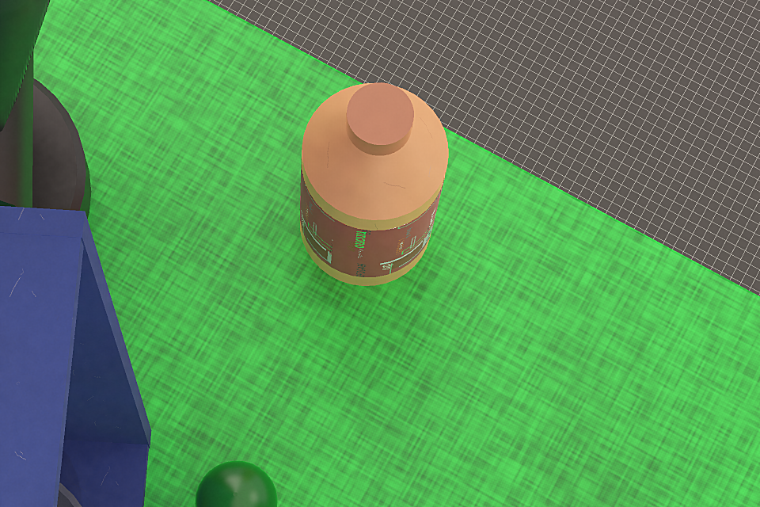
Which is closer to the camera if you compare the bottle at (370,182) and the point at (89,117)?
Answer:
bottle at (370,182)
How far from the camera would you say the point at (457,491) is? Measure in inches. Leave out the unit.
Answer:
35.9
How far apart, point to point, are the bottle at (370,182) and the point at (182,292)? Measure in inches. Leave out the unit.
Answer:
6.0
Estimate the camera's range to the point at (182,292). Measure in inches. Leave out the unit.
Answer:
36.9
how far away is the point at (366,156) from the camera in this shot
Measure in inches. Leave out the unit.
Answer:
32.5
Would you say the point at (73,505) is behind the point at (528,68), depth-wise, from the camera's view?
Answer:
Nope.
If I drew a straight line from the point at (366,156) to the point at (457,491), how long would it be? Measure in inches. Leave out the unit.
Answer:
7.4
Depth reading at the point at (309,123)? Measure in inches. Leave out the unit.
Answer:
33.8
